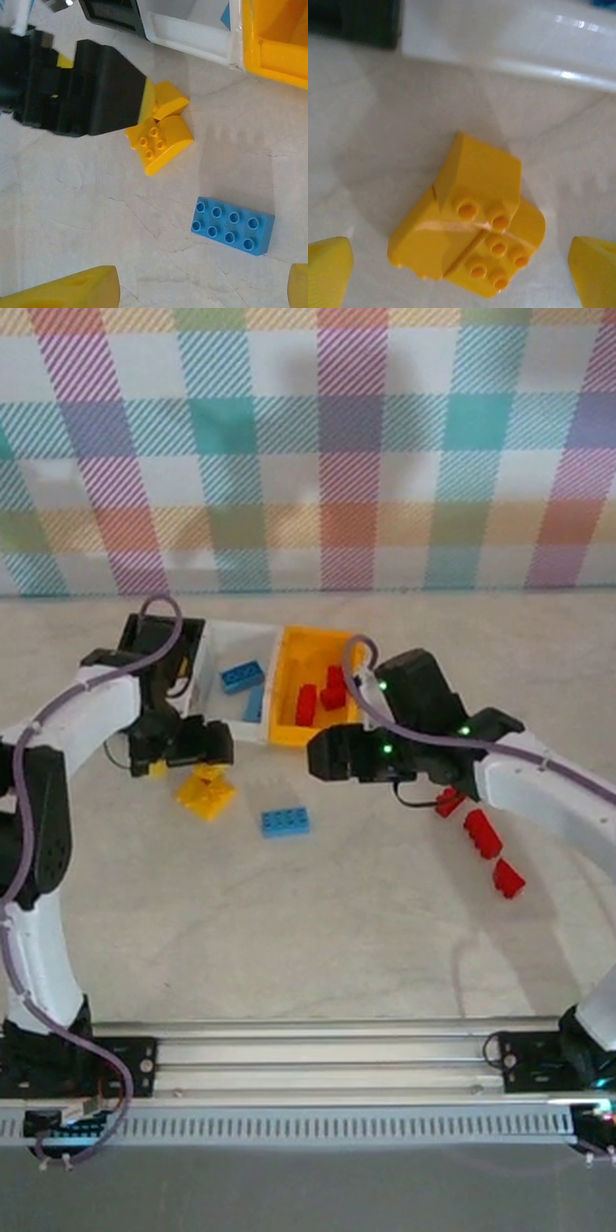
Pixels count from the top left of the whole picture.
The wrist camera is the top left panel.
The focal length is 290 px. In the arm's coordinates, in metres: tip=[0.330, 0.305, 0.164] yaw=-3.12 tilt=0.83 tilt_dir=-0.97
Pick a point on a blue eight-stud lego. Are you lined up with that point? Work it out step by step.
Blue eight-stud lego: at (232, 225)
Going straight down, the gripper lands at: (306, 249)
Error right in the image ≈ -0.052 m
Error up in the image ≈ 0.019 m
Image right, in the arm's axes = (cos(yaw), sin(yaw)) = (cos(-3.12), sin(-3.12)) = (-1.000, -0.022)
Image up, in the arm's axes = (-sin(yaw), cos(yaw)) = (0.022, -1.000)
Move = error right × image right + error up × image up = -0.052 × (-1.000, -0.022) + 0.019 × (0.022, -1.000) = (0.052, -0.018) m
Target = tip + move = (0.330, 0.305) + (0.052, -0.018) = (0.382, 0.287) m
Length of the move = √(0.052² + (-0.018)²) = 0.055 m
Lined up (within 0.02 m)? 0.055 ≥ 0.02, so no
